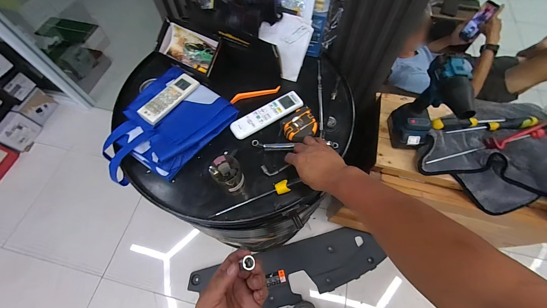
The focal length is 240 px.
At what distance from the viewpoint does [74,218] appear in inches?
55.95

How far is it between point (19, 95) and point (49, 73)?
11.04 inches

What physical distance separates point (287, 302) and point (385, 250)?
104.6cm

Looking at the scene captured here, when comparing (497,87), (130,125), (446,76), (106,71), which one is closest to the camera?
(446,76)

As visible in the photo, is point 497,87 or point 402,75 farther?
point 497,87

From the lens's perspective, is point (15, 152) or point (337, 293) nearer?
point (337, 293)

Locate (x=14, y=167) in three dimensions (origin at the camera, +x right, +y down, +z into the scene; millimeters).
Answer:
(-1636, 84, 1510)

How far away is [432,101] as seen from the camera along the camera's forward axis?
55.5 centimetres

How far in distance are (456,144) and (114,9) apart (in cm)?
248.0

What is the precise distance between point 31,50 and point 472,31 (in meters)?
2.280

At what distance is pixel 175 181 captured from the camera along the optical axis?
520 mm

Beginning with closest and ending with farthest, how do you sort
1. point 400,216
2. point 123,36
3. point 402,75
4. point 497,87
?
1. point 400,216
2. point 402,75
3. point 497,87
4. point 123,36

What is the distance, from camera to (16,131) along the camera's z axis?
58.53 inches

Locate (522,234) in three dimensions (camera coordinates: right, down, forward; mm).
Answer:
(740, 238, 711)

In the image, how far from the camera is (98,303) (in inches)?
47.29

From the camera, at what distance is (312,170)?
415 mm

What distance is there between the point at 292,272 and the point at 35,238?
141.1 cm

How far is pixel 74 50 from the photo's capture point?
1.701 m

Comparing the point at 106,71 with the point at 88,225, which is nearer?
the point at 88,225

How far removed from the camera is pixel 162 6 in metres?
0.774

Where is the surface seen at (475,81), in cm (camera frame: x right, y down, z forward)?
(91.9, -32.7, 108.6)

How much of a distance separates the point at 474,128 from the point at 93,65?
7.489 ft

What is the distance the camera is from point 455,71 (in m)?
0.486
